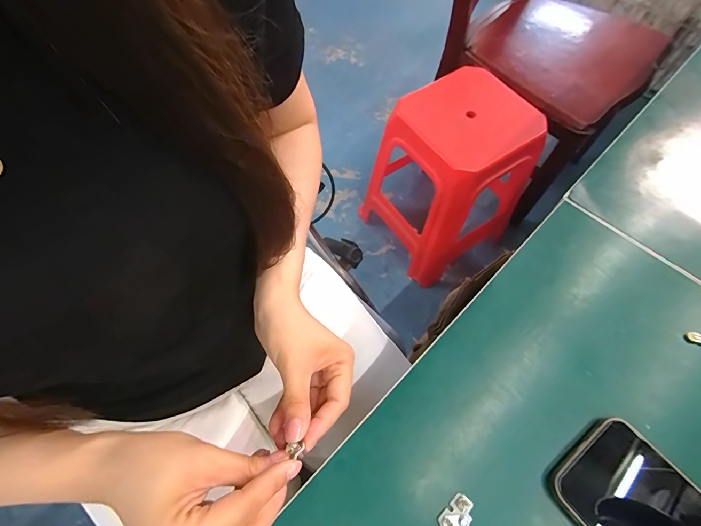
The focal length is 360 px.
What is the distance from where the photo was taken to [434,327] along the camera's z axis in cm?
67.5

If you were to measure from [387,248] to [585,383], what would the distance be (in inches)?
35.94

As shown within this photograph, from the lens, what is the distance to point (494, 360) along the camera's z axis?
0.979 feet

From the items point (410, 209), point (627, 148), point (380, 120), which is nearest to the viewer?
point (627, 148)

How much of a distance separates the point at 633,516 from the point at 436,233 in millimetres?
647

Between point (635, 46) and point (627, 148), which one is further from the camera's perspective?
point (635, 46)

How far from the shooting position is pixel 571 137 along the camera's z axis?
2.903 feet

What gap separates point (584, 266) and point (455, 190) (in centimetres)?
49.7

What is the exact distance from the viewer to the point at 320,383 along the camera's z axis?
0.303 metres

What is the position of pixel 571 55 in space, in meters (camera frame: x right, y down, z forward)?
(0.581, -0.544, 0.992)

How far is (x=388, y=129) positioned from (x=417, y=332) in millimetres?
567

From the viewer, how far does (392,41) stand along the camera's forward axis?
1860mm

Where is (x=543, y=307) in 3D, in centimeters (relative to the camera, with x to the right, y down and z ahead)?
(16.8, 3.9, 32.0)

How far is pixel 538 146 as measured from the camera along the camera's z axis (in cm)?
84.0

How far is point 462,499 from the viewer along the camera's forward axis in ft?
0.816

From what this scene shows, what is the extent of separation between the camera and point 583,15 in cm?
105.6

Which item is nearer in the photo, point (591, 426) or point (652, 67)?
point (591, 426)

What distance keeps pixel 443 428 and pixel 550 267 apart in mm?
176

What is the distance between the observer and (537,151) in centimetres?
85.3

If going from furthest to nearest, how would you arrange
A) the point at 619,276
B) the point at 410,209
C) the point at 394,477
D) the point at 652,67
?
the point at 410,209, the point at 652,67, the point at 619,276, the point at 394,477

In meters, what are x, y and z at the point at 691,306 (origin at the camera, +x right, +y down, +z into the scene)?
(0.293, 0.038, 0.320)

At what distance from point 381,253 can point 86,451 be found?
3.364 feet

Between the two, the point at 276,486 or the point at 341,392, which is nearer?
the point at 276,486
